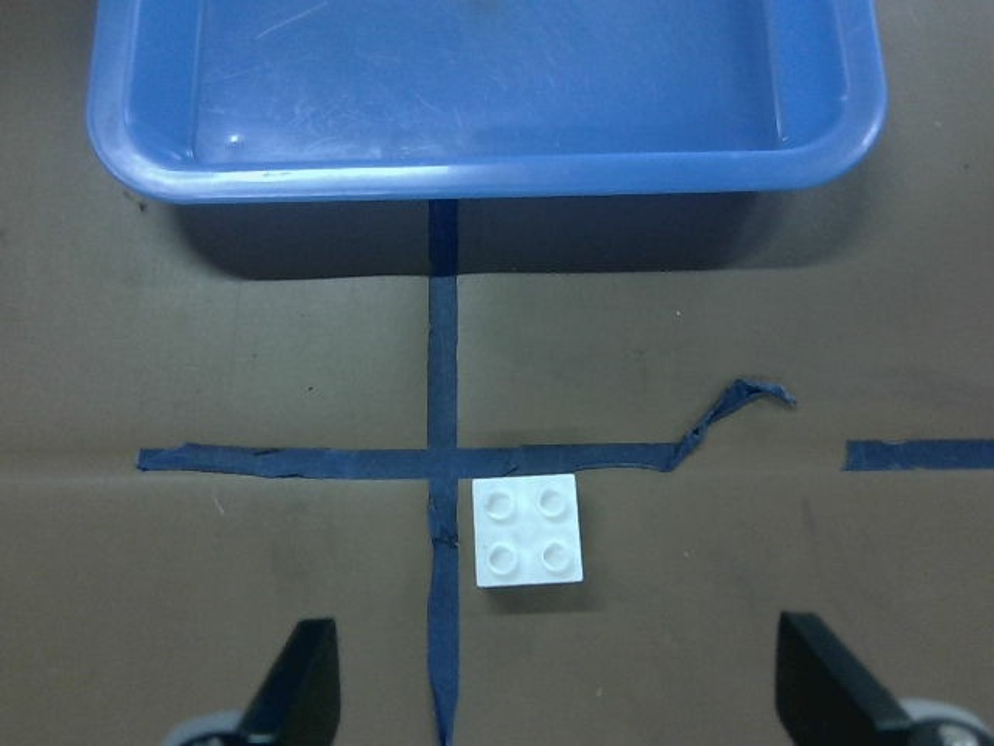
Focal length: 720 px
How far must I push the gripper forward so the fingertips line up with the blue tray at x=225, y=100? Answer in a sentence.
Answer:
Looking down the gripper's axis, the fingertips are behind the blue tray at x=225, y=100 by 128 millimeters.
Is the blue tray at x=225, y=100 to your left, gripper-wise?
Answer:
Yes
